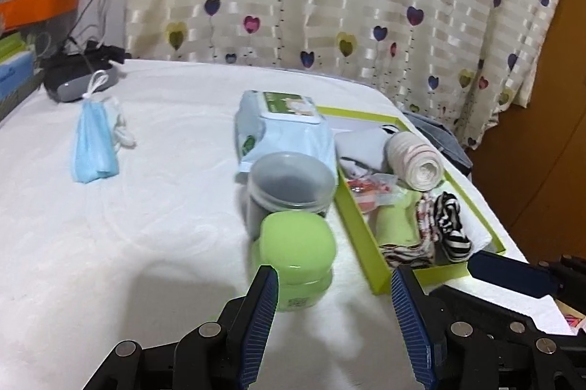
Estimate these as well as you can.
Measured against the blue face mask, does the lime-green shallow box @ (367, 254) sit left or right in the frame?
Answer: Right.
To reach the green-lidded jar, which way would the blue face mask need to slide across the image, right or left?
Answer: Right.
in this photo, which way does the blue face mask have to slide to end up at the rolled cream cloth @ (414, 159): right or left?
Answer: Right.
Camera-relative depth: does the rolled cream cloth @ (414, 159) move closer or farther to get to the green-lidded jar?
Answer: Closer.
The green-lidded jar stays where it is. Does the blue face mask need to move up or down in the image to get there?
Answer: Down.
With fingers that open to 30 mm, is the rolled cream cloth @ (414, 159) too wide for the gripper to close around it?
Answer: Yes.
